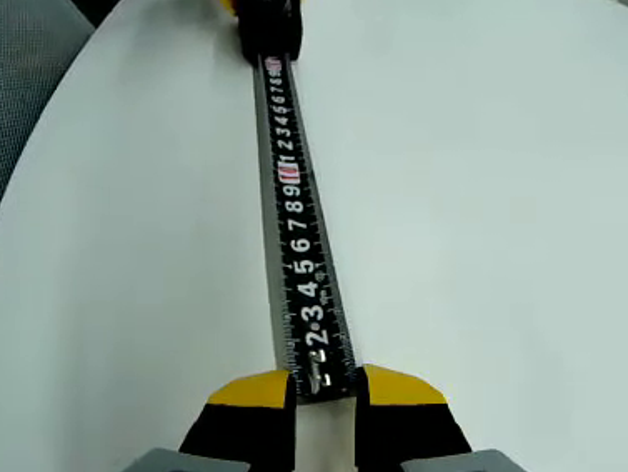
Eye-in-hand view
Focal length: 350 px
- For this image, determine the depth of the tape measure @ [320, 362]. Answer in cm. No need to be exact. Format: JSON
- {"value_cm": 11}
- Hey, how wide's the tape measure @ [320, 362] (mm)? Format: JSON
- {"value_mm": 28}
